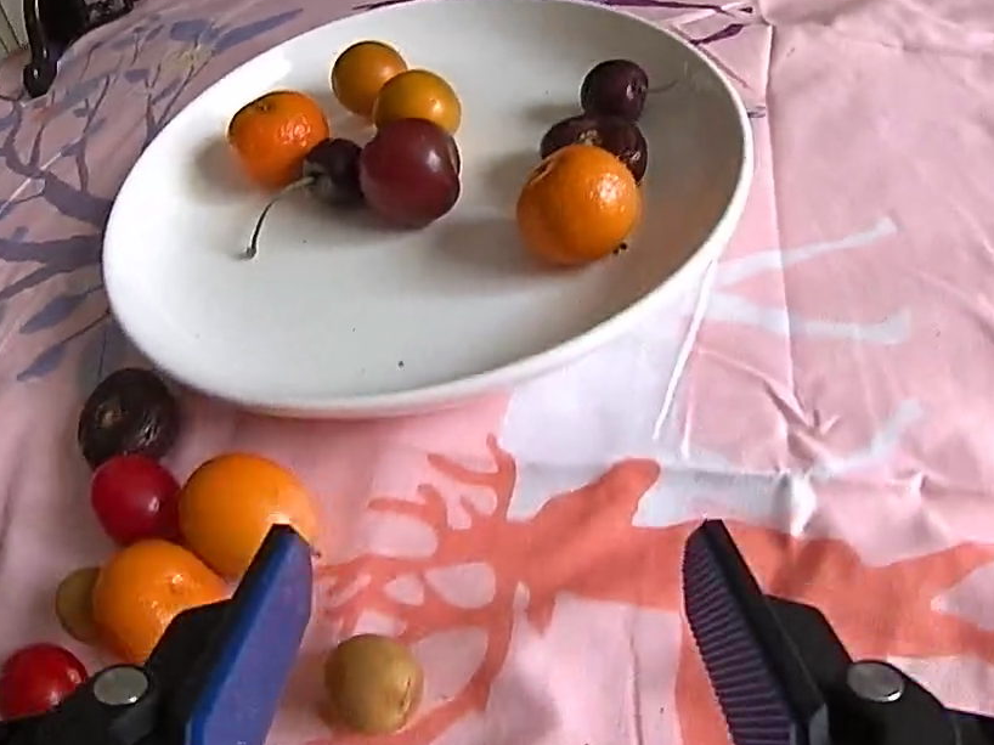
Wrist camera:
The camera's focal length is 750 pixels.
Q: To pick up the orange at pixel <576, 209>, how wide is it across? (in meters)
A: 0.042 m, roughly.
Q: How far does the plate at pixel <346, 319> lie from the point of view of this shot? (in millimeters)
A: Roughly 259 mm.
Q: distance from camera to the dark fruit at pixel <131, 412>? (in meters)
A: Estimated at 0.228 m.
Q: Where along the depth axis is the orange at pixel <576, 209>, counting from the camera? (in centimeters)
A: Close to 23.4 cm.
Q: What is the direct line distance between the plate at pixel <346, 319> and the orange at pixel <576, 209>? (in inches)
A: About 3.5 in, straight-line.
